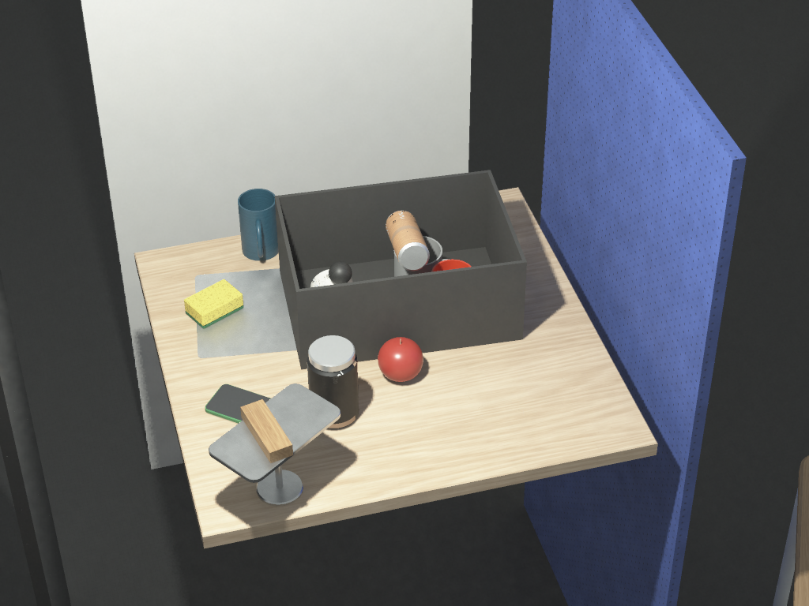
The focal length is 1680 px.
the ball seen at (x=340, y=272) camera depth:
2.82m.
spatial distance the mug seen at (x=257, y=224) to the sponge seen at (x=213, y=304):
0.17m.
the can seen at (x=407, y=241) depth:
2.78m.
range to pixel (x=364, y=310):
2.75m.
sensor-to-sponge seen at (x=213, y=304) distance:
2.88m.
measured depth of the mug seen at (x=257, y=224):
2.95m.
pixel (x=463, y=208) z distance from camera:
2.98m.
pixel (x=566, y=234) distance from viewpoint:
3.12m.
